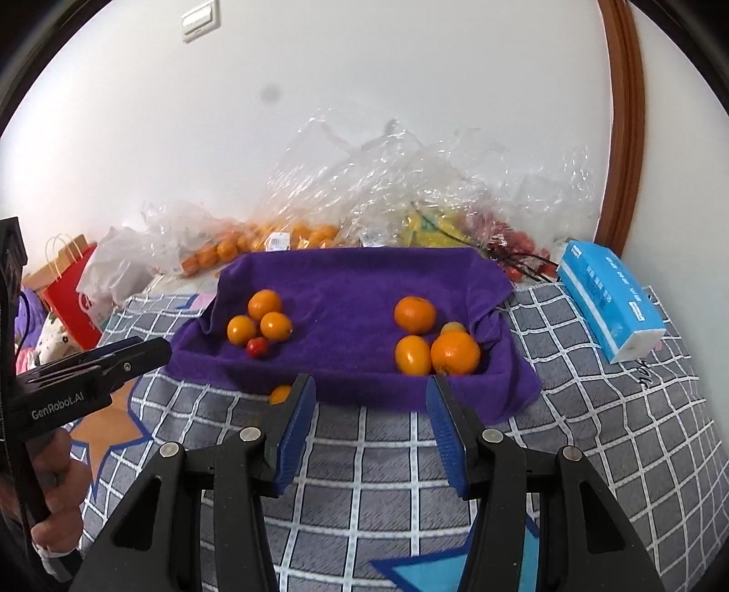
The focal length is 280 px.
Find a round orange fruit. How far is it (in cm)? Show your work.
Pixel: (454, 352)
Opposite edges: (430, 352), (480, 352)
Apparent size = 480 − 430 = 50 px
Actual size ≈ 4.3 cm
Depth = focal length × actual size / apparent size = 280 × 4.3 / 50 = 24.1 cm
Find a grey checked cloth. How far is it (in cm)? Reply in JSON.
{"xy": [370, 494], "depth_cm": 17.4}
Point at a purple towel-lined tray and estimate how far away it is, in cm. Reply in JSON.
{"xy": [340, 297], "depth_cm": 34.9}
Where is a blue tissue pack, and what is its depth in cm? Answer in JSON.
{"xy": [608, 278], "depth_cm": 23.1}
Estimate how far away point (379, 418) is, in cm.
22.3
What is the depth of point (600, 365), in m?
0.217
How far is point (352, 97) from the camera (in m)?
0.365
